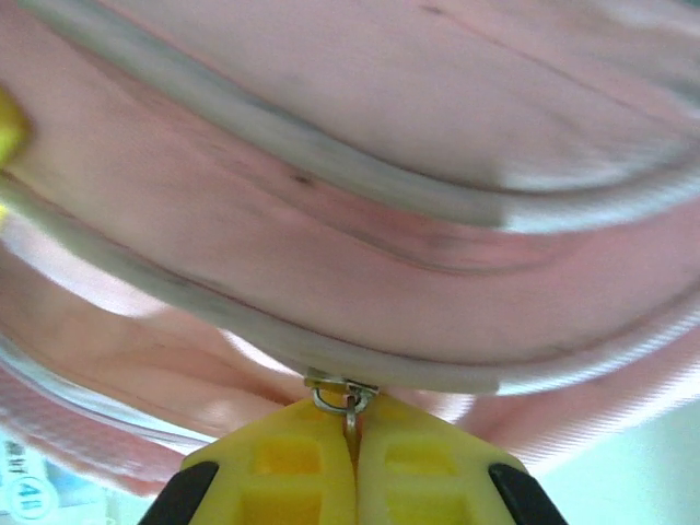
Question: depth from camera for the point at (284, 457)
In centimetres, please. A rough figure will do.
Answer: 7 centimetres from the camera.

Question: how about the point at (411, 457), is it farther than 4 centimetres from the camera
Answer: Yes

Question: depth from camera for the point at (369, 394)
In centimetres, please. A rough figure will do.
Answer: Roughly 9 centimetres from the viewpoint.

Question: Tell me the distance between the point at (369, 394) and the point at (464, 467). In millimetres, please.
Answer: Close to 27 millimetres.

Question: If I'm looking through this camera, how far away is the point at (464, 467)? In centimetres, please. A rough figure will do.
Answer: That's 6 centimetres.

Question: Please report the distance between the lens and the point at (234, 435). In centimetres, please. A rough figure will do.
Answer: Roughly 7 centimetres from the viewpoint.

